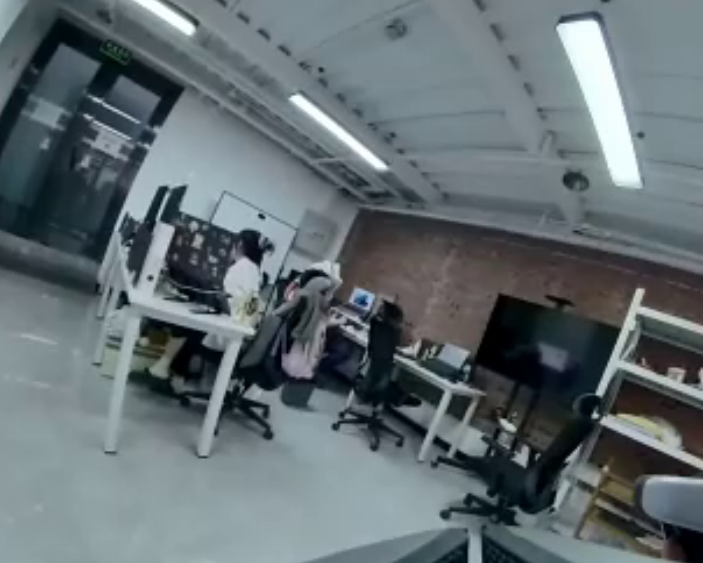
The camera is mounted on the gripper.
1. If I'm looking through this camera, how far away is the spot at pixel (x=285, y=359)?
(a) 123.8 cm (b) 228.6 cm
(b)
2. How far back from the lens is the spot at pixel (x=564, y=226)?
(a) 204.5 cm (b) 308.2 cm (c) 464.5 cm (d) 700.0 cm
(b)
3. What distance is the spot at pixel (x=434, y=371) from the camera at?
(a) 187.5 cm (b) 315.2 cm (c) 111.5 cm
(b)
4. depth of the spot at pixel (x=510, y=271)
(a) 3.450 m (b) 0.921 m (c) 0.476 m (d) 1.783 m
(a)
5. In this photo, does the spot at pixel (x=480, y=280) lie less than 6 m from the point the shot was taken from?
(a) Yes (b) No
(a)
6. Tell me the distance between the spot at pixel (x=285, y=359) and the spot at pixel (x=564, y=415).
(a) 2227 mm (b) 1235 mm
(a)
